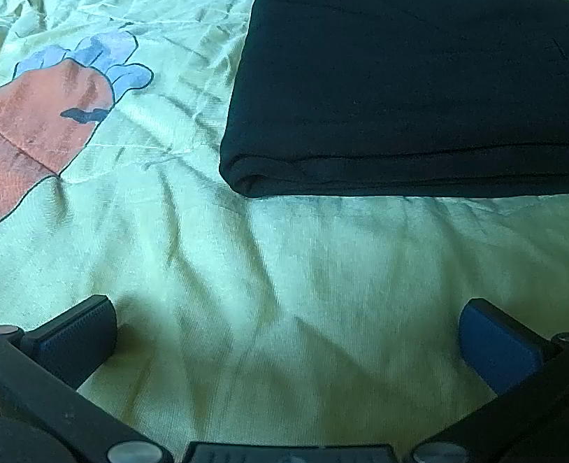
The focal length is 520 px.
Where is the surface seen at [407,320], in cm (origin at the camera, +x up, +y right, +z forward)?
(-2.6, 3.5, 14.7)

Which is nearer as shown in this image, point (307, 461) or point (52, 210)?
point (307, 461)

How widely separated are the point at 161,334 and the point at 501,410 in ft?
0.318

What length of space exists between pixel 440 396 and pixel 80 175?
15.2 centimetres

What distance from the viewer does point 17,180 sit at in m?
0.191

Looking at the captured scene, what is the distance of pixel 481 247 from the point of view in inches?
6.58

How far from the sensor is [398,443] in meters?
0.119

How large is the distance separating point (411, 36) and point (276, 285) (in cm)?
15.9

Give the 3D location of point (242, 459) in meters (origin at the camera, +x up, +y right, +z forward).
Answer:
(-0.030, -0.005, 0.064)

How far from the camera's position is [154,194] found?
0.604ft

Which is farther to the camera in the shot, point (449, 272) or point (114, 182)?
point (114, 182)

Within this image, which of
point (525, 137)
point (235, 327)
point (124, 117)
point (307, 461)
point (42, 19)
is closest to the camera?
point (307, 461)

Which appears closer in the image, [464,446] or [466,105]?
[464,446]

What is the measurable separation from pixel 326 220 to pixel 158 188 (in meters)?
0.063

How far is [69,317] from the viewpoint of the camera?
116 mm

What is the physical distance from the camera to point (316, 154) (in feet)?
0.585

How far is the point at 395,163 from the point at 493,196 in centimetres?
4.1

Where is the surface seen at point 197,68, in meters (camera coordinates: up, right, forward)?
(0.080, -0.044, 0.248)

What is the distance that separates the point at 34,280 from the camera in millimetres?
155

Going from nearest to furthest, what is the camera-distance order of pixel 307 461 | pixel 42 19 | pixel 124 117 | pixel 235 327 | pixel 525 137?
pixel 307 461 < pixel 235 327 < pixel 525 137 < pixel 124 117 < pixel 42 19

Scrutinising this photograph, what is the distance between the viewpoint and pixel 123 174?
19.3 cm

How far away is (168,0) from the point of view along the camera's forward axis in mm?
330

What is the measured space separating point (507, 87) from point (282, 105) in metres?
0.100
